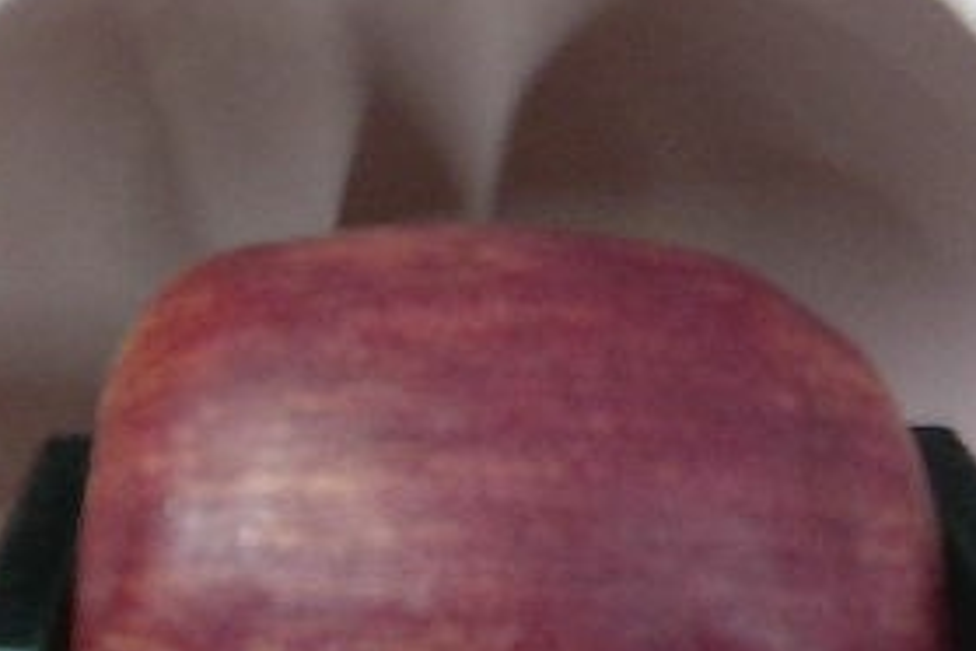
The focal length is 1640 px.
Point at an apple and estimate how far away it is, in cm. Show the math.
Location: (508, 495)
Edge pixels: (75, 596), (939, 596)
Apparent size = 939 − 75 = 864 px
Real size ≈ 6.6 cm
Distance from the camera = focal length × real size ÷ apparent size = 1640 × 6.6 ÷ 864 = 12.5 cm
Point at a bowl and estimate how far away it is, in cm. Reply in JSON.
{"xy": [278, 40], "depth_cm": 19.0}
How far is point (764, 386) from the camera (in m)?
0.131
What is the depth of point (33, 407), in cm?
18.9
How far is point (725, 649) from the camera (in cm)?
11.7
